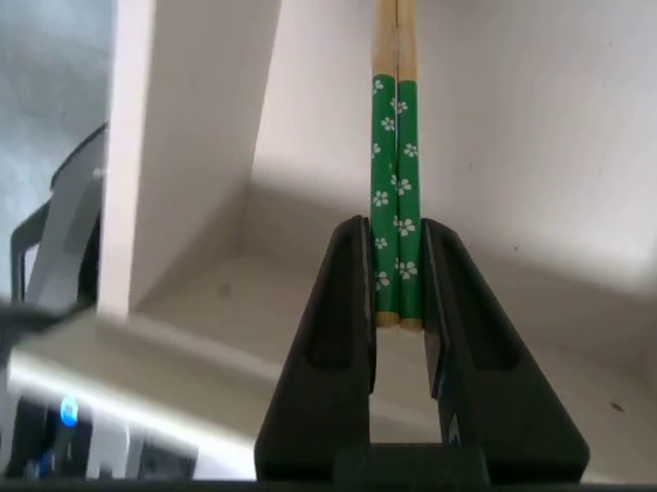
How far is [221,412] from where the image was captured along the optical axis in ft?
0.702

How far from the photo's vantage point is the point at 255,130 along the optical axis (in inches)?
13.29

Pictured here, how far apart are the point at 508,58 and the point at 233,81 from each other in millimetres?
183

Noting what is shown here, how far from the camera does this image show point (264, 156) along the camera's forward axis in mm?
347

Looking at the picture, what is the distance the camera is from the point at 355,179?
1.108ft

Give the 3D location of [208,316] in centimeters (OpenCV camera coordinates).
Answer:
(-6.8, 4.0, 26.3)

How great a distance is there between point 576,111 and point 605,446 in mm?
212

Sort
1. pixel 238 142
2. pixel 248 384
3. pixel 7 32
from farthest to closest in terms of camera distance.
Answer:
pixel 7 32 → pixel 238 142 → pixel 248 384

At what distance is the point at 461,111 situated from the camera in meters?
0.309

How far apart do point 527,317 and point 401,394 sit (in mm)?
155

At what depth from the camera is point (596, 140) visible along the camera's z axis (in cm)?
29.5

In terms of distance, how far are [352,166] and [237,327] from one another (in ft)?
0.489

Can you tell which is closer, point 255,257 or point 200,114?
point 200,114

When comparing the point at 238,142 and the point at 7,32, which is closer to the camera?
the point at 238,142

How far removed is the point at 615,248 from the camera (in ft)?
1.008

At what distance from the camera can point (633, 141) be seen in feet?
0.950

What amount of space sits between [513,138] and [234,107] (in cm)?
19.2

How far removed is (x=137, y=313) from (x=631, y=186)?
1.078 feet

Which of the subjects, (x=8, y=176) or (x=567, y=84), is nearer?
(x=567, y=84)

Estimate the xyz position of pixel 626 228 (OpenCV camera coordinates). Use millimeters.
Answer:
(214, -12, 303)

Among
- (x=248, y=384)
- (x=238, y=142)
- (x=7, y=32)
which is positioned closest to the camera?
(x=248, y=384)

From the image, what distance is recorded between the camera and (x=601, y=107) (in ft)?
0.947

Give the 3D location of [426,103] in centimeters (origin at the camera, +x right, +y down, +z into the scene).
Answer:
(7.0, -10.2, 31.2)
